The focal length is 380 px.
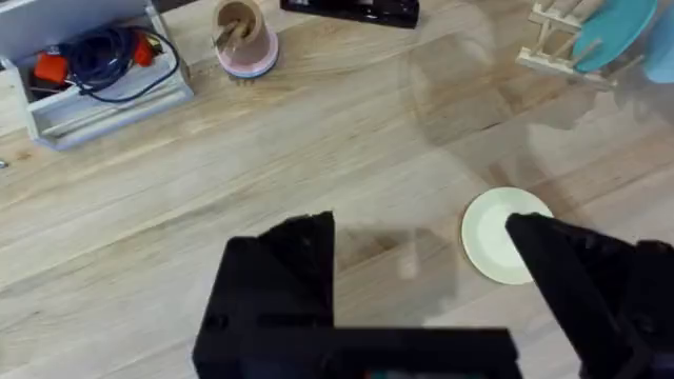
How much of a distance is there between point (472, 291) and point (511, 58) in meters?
0.308

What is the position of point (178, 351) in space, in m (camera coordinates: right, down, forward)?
(-0.176, 0.179, 0.434)

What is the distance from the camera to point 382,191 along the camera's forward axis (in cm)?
47.2

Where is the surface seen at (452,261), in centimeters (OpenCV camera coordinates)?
(14.1, 8.1, 45.6)

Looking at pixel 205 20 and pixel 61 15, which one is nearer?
pixel 61 15

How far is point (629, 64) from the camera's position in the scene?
47.3 centimetres

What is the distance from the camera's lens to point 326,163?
1.570 feet

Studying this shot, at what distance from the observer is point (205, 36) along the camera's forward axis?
1.680 ft

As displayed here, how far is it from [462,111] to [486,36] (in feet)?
0.373

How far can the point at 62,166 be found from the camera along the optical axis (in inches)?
18.72

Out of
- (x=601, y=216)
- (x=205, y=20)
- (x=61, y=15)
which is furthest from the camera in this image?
(x=205, y=20)

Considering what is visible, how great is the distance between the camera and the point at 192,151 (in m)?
0.480

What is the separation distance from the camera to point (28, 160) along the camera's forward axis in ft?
1.564

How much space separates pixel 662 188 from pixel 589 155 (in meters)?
0.096

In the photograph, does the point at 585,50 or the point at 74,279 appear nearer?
the point at 74,279

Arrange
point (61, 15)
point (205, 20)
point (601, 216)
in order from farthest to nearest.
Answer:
point (205, 20), point (601, 216), point (61, 15)

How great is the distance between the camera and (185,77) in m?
0.474

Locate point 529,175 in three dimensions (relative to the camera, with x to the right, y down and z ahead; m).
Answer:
(0.243, -0.023, 0.477)

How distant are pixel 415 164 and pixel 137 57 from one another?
0.354 meters

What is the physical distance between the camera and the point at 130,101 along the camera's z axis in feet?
1.477

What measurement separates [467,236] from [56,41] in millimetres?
540

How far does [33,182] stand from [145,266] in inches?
7.07

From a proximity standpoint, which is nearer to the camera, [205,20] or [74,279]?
[74,279]
